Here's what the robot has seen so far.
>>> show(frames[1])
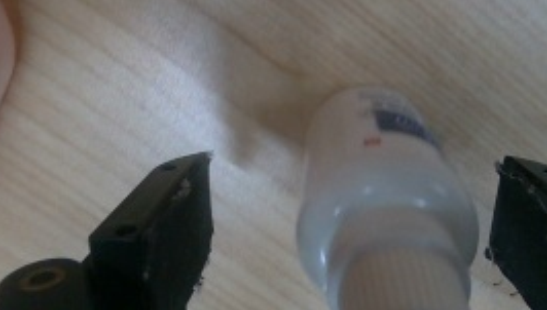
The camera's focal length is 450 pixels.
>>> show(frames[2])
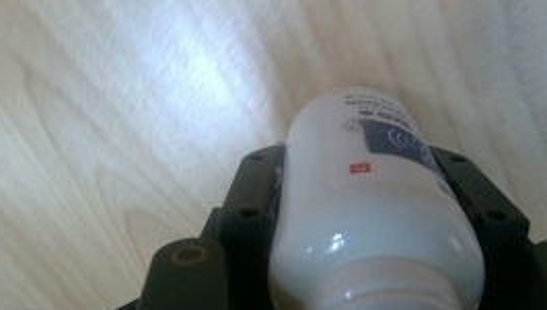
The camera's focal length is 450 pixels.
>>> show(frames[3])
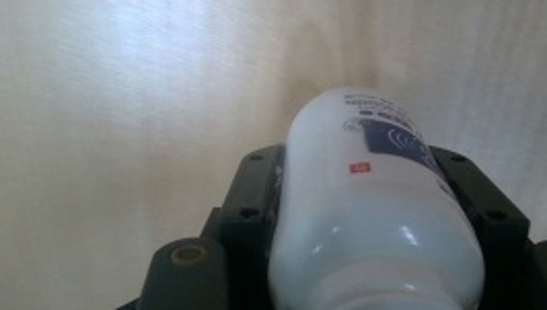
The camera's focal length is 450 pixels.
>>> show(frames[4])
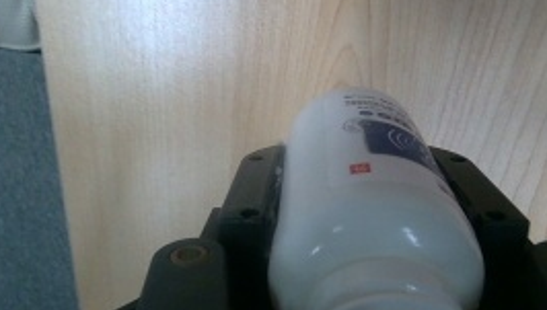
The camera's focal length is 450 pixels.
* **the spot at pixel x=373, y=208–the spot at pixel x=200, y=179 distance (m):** 0.154
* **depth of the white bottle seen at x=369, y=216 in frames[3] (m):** 0.065
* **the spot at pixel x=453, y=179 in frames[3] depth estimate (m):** 0.085
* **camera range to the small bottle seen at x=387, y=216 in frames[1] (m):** 0.065
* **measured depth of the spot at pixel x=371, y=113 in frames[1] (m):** 0.082
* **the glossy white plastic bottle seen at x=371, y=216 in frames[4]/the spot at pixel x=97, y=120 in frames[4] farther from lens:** spot at pixel x=97, y=120 in frames[4]
